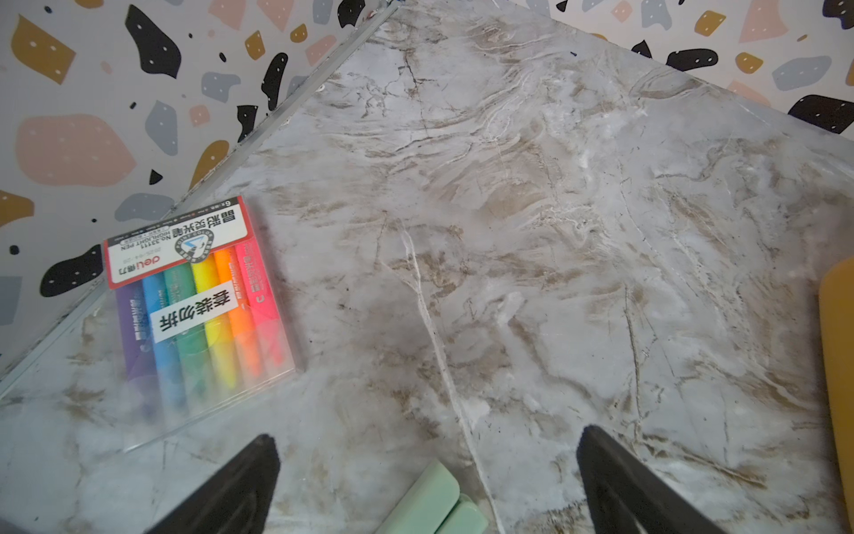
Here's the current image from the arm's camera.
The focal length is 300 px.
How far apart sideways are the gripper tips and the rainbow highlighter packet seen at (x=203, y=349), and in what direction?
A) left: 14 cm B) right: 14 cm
A
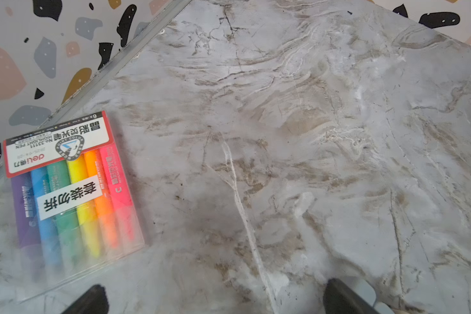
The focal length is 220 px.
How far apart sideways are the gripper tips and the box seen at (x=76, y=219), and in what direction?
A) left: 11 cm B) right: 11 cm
A
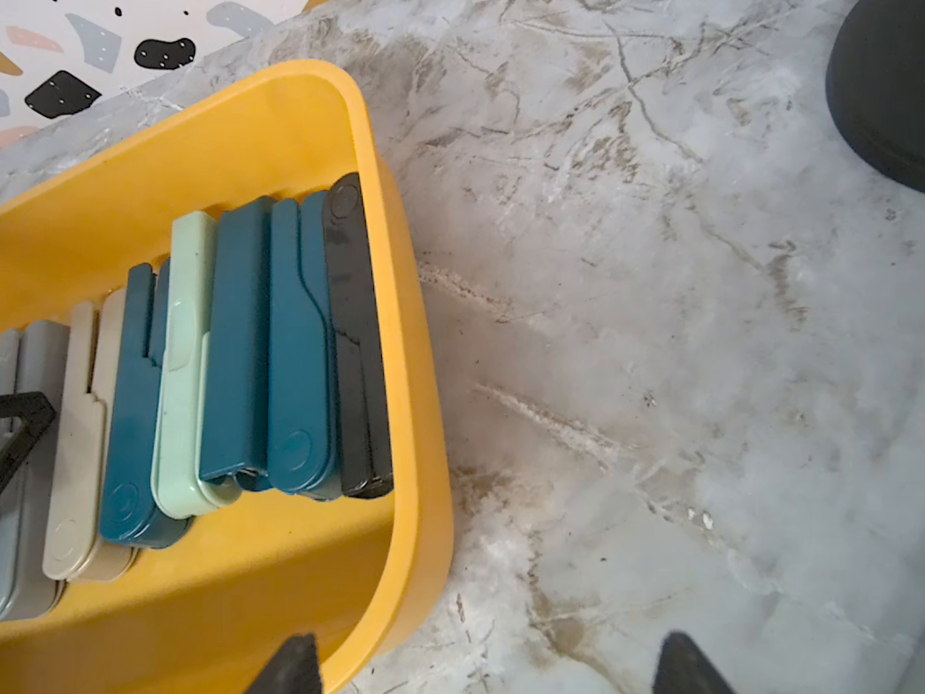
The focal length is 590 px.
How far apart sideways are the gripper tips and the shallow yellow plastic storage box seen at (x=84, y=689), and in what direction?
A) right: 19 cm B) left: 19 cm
B
